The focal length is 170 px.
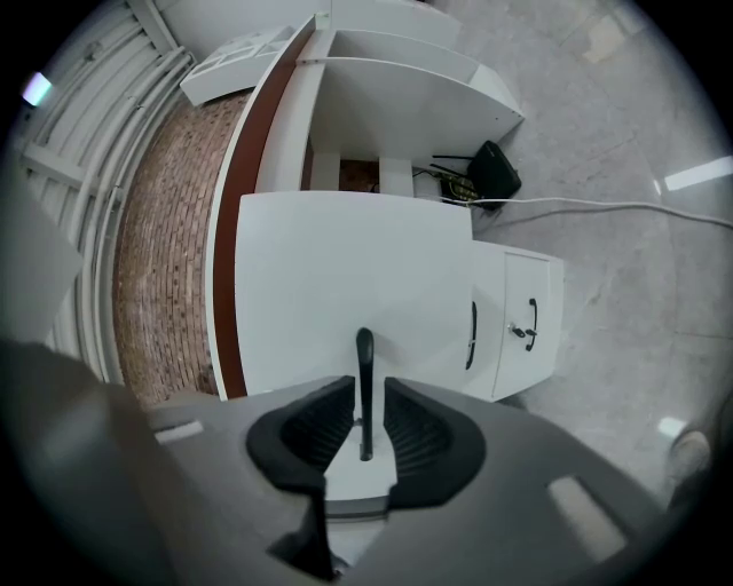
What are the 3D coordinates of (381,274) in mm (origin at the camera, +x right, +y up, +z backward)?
(9, 12, -110)

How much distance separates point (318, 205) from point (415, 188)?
0.868m

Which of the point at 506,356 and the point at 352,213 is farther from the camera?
the point at 506,356

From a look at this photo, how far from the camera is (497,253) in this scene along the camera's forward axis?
0.278 meters

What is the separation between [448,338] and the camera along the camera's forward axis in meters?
0.118

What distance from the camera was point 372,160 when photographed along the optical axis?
2.260ft

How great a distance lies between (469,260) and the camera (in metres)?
0.115

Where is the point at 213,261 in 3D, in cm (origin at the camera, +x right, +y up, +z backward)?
(-18.4, 3.7, -16.5)

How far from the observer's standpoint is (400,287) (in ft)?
0.366

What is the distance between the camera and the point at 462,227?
11.3 cm

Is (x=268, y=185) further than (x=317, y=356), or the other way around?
(x=268, y=185)

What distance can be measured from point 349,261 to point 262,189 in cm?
25.7

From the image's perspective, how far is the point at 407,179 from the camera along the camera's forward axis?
27.01 inches

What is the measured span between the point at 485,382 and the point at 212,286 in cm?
47.4

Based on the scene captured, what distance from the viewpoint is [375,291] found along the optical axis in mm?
110

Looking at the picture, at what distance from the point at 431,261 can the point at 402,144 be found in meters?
0.737

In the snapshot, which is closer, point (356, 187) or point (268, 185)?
point (268, 185)
